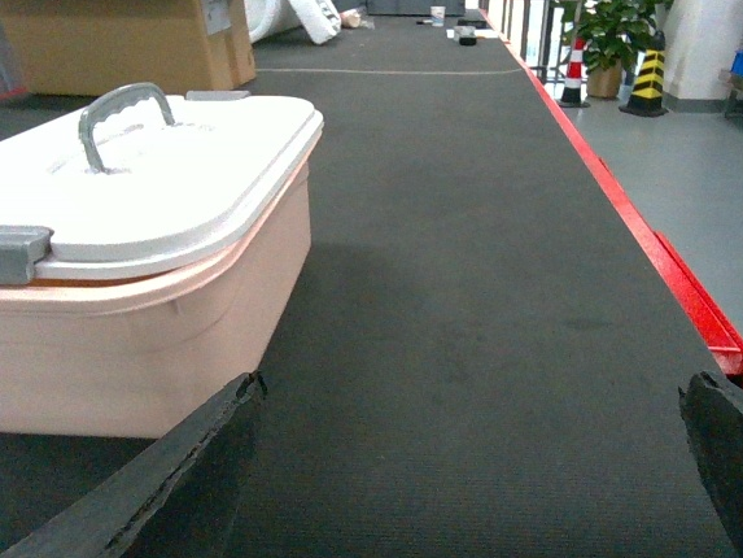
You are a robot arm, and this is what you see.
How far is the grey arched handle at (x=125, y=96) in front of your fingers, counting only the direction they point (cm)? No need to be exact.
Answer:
About 32 cm.
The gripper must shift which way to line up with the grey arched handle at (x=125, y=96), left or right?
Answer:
Left.
